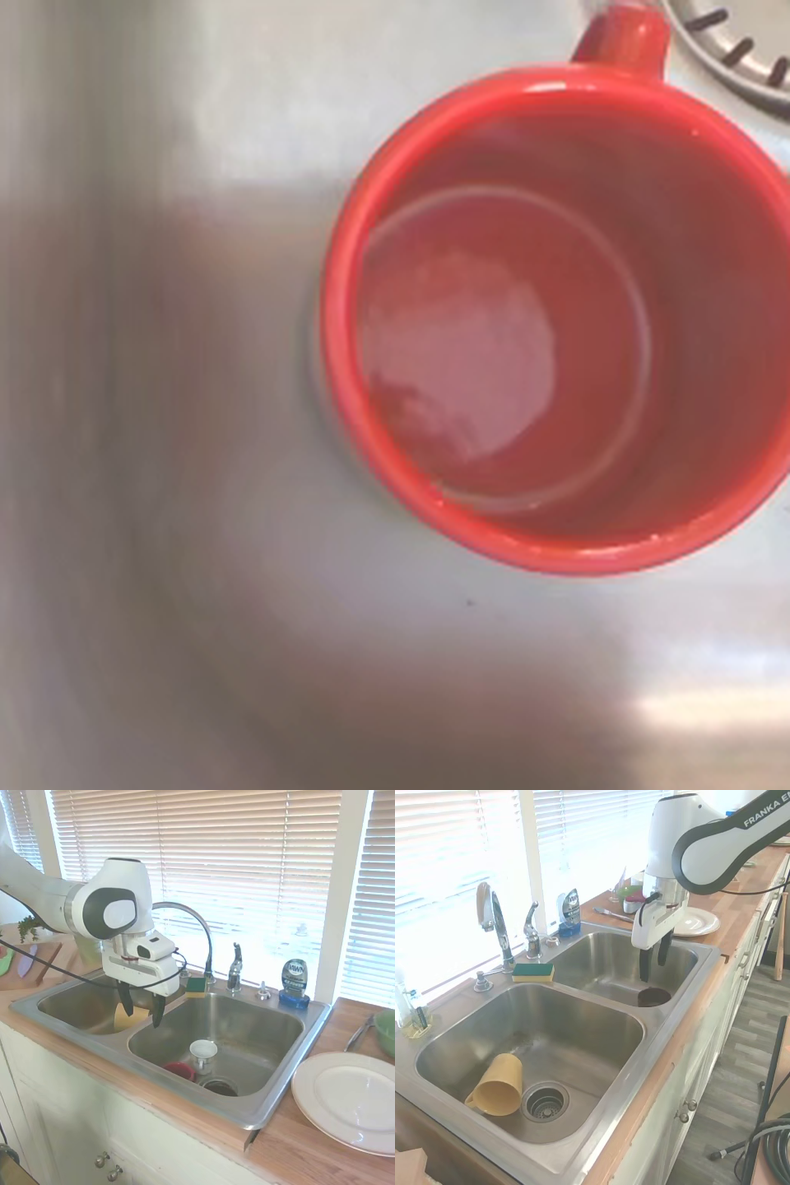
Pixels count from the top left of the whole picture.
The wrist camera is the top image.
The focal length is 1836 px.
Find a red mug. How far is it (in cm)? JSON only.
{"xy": [582, 336], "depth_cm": 42.6}
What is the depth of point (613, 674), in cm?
42.1
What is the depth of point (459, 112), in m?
0.342
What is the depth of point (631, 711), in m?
0.419
